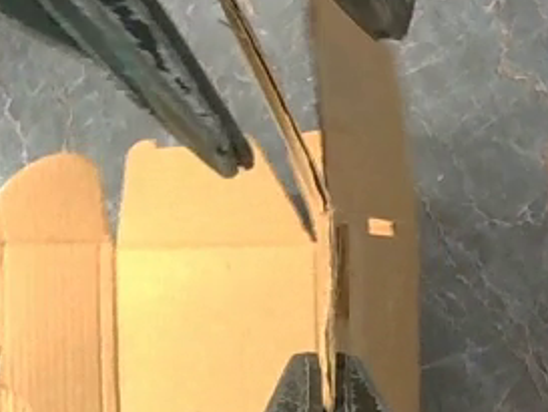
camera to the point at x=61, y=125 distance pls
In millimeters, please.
433 mm
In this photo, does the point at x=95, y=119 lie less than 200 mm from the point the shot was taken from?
No
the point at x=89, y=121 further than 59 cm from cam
No
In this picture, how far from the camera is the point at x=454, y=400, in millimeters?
293 mm
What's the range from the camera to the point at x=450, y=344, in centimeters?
30.0 cm
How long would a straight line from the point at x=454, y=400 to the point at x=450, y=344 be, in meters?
0.022 m
